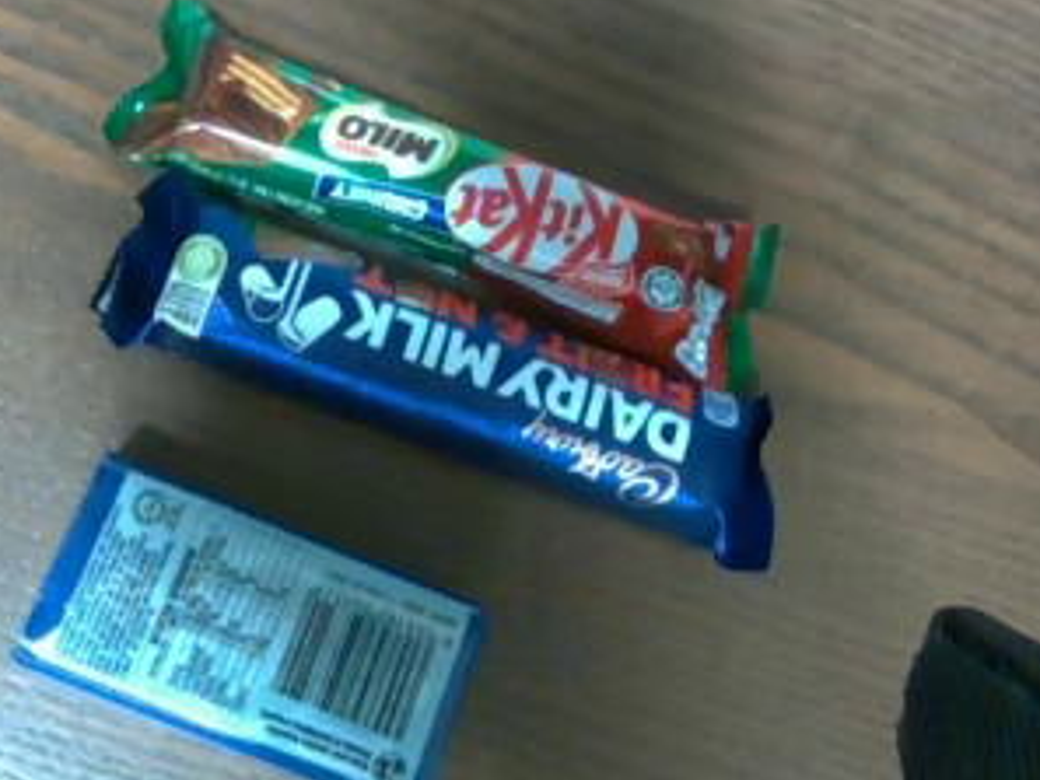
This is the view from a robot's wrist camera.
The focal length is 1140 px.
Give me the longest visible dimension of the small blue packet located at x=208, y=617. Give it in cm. 7.6 centimeters
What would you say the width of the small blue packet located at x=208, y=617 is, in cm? 3.7 centimeters
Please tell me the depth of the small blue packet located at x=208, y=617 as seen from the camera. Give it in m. 0.199 meters
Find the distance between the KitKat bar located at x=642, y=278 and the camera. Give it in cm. 23.1 centimeters
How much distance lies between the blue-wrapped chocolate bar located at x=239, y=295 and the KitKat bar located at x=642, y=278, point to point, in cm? 8.1 centimeters
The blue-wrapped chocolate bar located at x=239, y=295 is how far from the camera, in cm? 22.1 centimeters
